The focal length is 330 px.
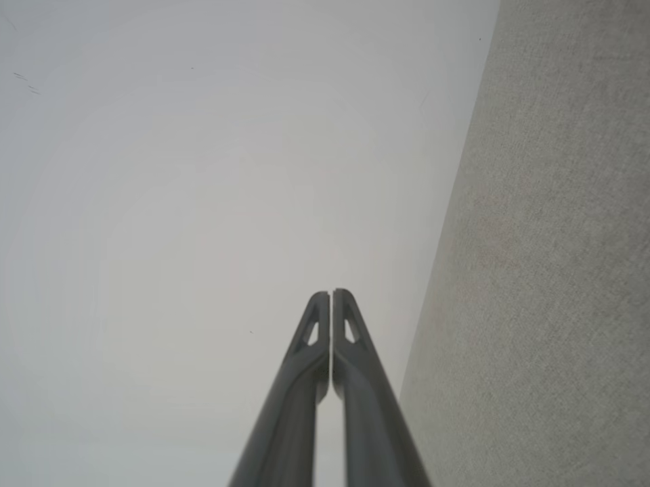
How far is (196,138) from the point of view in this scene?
48.9 cm

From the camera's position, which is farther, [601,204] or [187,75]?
[187,75]

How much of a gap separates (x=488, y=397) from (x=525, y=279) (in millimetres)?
110

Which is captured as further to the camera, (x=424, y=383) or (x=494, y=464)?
(x=424, y=383)

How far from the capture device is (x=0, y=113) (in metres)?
0.45

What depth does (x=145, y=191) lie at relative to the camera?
1.690 ft

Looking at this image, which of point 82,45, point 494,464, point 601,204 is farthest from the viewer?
point 82,45

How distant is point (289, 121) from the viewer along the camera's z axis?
0.49 m

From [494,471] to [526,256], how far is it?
0.572 feet

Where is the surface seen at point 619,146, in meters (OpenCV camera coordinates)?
(0.142, -0.047, 0.156)

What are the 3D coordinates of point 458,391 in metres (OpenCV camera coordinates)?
(0.134, 0.149, 0.332)

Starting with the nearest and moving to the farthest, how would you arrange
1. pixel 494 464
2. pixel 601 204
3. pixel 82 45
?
pixel 601 204
pixel 494 464
pixel 82 45

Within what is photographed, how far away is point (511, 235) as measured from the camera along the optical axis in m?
0.25

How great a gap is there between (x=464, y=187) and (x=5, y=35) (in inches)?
23.86

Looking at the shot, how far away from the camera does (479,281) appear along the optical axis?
30.0cm

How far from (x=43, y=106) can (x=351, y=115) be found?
1.428ft

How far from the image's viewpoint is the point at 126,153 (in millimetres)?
491

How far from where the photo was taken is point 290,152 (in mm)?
505

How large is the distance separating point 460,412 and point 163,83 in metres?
0.54

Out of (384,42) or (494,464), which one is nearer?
(494,464)

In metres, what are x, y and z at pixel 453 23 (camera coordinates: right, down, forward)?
(0.175, -0.301, 0.446)

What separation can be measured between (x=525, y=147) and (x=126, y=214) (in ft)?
1.79

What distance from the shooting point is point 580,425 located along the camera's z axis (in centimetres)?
17.6
